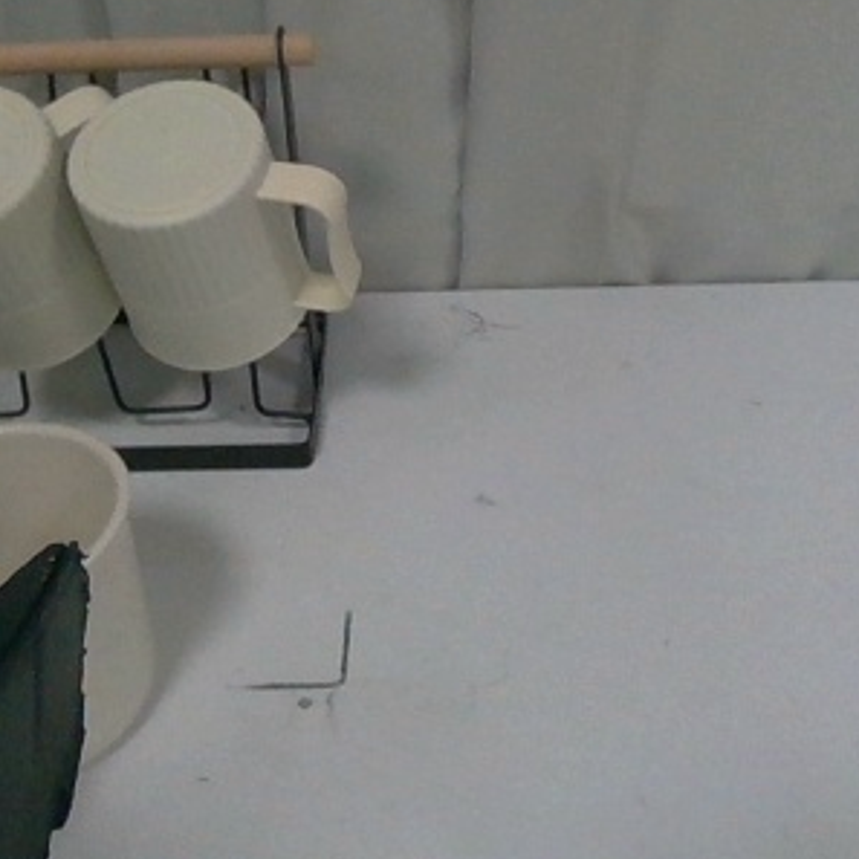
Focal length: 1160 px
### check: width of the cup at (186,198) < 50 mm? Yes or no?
No.

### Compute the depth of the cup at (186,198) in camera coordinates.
Looks like 41.9 cm.

